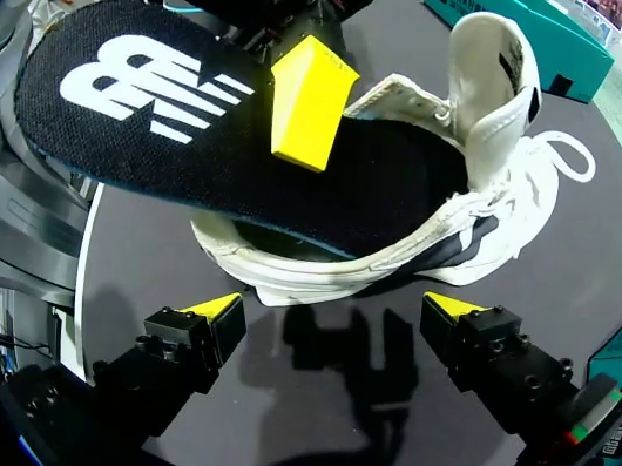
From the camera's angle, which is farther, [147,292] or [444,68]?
[444,68]

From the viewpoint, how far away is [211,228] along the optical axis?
101 mm

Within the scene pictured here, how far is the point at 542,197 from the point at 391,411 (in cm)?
20.0

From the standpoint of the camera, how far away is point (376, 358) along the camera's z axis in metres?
0.165

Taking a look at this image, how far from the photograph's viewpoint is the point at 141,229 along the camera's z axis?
0.793 ft

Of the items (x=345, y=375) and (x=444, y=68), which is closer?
(x=345, y=375)

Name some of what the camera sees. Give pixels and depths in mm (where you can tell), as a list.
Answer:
- shoe [486, 163]
- dark insole [153, 115]: 47 mm

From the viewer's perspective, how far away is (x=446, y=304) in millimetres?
89

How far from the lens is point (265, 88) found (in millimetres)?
69

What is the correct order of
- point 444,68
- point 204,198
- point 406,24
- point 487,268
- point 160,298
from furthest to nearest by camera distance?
1. point 406,24
2. point 444,68
3. point 160,298
4. point 487,268
5. point 204,198

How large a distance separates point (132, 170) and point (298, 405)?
0.191 metres

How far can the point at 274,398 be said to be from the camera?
0.165 metres

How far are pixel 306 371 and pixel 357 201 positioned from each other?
14.3cm

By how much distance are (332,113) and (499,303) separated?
0.200 meters

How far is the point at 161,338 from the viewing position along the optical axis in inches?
2.72

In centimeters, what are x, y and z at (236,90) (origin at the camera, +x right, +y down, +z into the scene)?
(-2.3, -4.1, 6.2)

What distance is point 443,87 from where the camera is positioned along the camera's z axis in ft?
0.807

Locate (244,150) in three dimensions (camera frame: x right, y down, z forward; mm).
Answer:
(-19, -22, 65)
